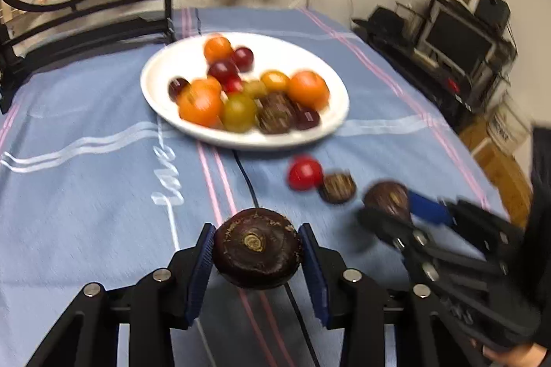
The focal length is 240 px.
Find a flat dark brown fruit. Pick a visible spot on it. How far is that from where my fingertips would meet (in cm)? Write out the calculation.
Where the fingertips would meet: at (255, 233), depth ≈ 13.1 cm
Flat dark brown fruit: at (337, 188), depth ≈ 20.3 cm
Forward = object depth - fingertip depth = 20.3 - 13.1 = 7.2 cm
Right of the fingertips ≈ 7.3 cm
Down from the fingertips ≈ -1.9 cm
Distance = sqrt(forward^2 + right^2 + down^2) = sqrt(7.2^2 + 7.3^2 + (-1.9)^2) = 10.4 cm
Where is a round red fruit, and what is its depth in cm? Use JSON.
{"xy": [305, 173], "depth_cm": 20.1}
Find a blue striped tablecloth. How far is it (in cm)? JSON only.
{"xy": [65, 188], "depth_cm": 17.6}
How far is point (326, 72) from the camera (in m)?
0.31
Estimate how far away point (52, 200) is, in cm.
16.6
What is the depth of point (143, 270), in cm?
15.1
